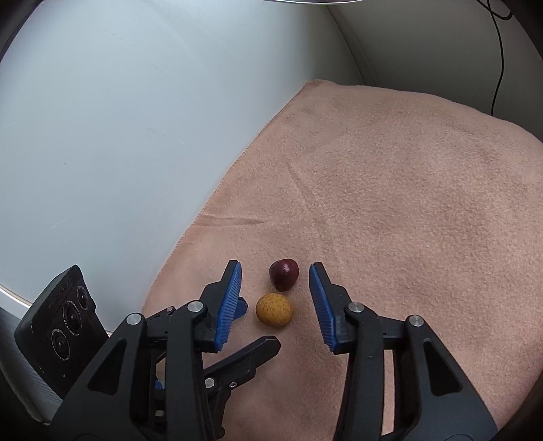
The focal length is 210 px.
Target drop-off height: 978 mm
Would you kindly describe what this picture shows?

A black robotic gripper with blue tips reaches towards two small round objects, one dark red and one amber, on a pinkish-beige cloth-like surface.

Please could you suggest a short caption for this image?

Gripper reaching for small round objects

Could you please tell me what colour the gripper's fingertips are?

The gripper's fingertips are blue.

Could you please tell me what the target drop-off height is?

978 mm

